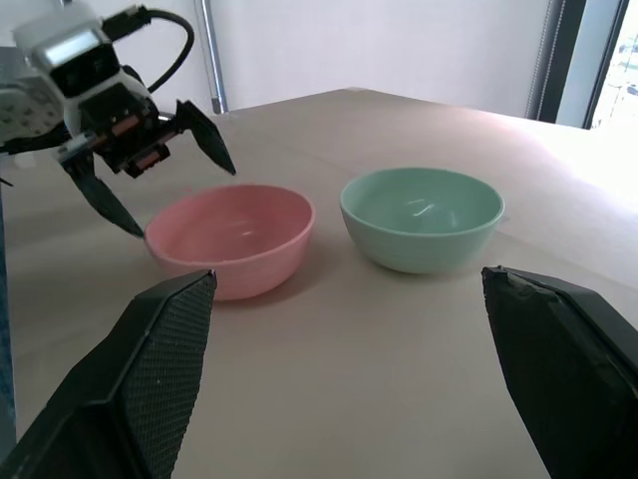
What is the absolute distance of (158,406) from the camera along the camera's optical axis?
66 millimetres

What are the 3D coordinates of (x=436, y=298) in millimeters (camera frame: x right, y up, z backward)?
(91, -45, -292)

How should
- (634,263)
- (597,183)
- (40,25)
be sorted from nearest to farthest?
(40,25)
(634,263)
(597,183)

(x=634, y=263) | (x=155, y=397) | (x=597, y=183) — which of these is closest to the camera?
(x=155, y=397)

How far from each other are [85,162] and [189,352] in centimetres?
23.7

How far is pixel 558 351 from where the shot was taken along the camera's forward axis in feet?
0.224

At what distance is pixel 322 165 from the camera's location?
1.767 feet

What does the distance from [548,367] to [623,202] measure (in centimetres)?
45.0

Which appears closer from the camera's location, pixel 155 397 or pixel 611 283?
pixel 155 397

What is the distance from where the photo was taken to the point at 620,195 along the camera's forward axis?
42.7 centimetres

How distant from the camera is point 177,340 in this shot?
0.248 feet

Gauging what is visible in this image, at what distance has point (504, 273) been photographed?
91 millimetres

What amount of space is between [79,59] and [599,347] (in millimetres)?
283

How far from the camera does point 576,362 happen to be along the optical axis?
6.4cm

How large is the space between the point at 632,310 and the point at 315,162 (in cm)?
38.6

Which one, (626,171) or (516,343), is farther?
(626,171)

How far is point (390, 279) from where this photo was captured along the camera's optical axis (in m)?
0.314

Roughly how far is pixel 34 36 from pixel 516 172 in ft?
1.634

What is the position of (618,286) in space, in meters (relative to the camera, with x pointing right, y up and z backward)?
(0.233, -0.037, -0.296)

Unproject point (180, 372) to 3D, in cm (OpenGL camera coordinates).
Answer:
(-2.6, -2.6, -7.6)

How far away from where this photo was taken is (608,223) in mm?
375

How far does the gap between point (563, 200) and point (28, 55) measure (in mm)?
483

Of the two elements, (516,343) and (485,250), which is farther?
(485,250)
